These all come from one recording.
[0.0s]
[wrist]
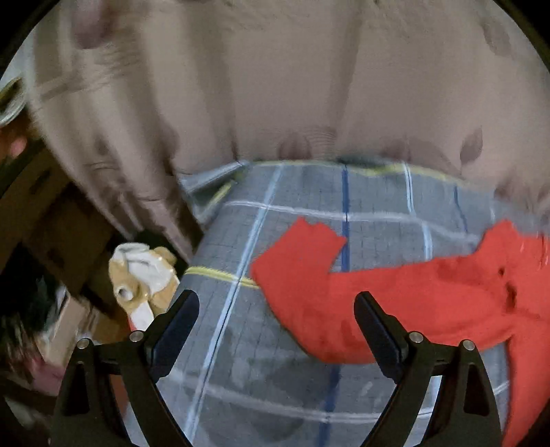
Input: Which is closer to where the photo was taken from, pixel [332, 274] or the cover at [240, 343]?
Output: The cover at [240, 343].
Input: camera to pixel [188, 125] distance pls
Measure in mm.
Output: 287mm.
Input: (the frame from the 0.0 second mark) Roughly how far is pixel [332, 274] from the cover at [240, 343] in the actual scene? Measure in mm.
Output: 110mm.
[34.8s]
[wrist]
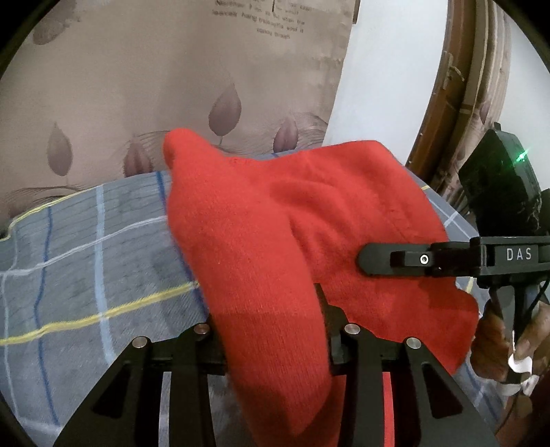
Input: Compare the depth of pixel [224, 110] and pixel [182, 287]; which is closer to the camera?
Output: Pixel [182, 287].
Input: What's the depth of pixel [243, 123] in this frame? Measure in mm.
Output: 315mm.
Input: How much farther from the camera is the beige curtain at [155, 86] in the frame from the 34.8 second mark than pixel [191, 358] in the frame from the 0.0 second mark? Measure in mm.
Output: 44mm.
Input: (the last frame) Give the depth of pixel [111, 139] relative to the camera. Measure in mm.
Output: 223mm.
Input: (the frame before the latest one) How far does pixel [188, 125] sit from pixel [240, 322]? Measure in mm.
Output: 294mm.
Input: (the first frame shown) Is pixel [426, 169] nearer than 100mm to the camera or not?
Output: No.
